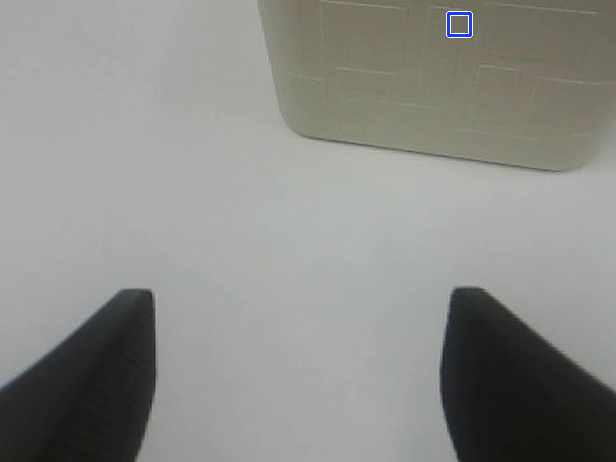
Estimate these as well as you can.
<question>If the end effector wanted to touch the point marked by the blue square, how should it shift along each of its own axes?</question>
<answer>9.0cm right, then 1.4cm up, then 25.1cm forward</answer>
